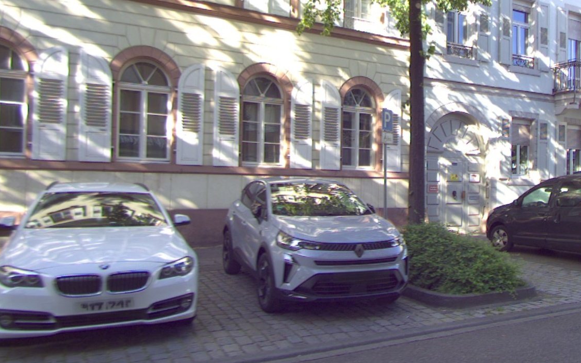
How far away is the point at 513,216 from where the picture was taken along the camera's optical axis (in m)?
11.0

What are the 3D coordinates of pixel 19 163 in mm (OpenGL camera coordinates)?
(-5082, 333, -10619)

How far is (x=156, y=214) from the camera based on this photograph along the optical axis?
6662mm

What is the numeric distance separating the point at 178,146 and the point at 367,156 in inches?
201

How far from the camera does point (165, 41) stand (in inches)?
455

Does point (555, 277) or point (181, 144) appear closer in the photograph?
point (555, 277)

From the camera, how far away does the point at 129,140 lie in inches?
474

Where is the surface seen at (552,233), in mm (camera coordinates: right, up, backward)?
(5422, -1051, -9960)

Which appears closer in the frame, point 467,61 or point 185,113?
point 185,113

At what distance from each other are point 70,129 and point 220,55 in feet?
11.2

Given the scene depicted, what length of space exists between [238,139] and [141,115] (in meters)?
2.13

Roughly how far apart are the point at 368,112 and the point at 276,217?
835 centimetres

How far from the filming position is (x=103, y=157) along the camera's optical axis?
1111 cm

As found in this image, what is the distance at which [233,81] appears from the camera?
1207 cm

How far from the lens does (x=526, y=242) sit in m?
12.2

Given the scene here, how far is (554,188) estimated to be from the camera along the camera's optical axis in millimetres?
10138

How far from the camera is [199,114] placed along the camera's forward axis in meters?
11.8

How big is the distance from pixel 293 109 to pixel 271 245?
7142 millimetres

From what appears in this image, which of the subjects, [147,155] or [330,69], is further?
[330,69]

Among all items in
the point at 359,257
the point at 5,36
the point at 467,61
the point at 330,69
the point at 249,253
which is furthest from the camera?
the point at 467,61

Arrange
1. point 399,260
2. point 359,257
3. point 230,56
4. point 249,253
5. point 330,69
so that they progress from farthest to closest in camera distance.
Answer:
point 330,69 > point 230,56 > point 249,253 > point 399,260 > point 359,257

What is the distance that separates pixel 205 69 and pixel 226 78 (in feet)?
1.59

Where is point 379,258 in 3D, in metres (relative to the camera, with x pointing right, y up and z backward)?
(1.04, -0.86, -5.87)
